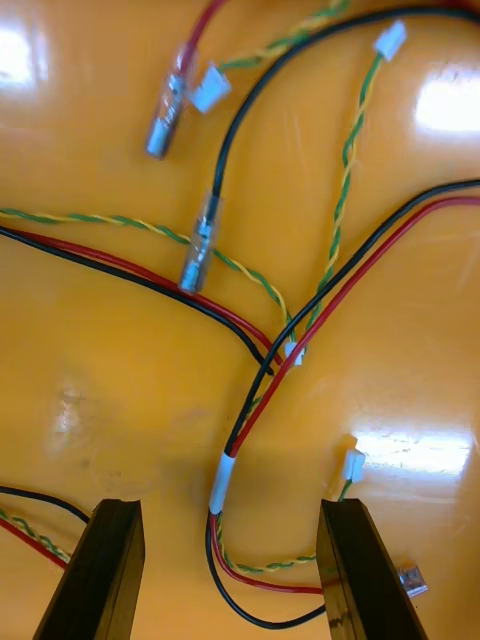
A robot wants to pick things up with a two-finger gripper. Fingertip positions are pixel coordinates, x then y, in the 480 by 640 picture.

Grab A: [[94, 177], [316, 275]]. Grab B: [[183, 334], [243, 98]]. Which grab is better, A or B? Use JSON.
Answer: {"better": "A", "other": "slips"}

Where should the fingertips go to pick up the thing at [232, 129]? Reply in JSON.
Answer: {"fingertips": [[152, 186], [273, 221]]}

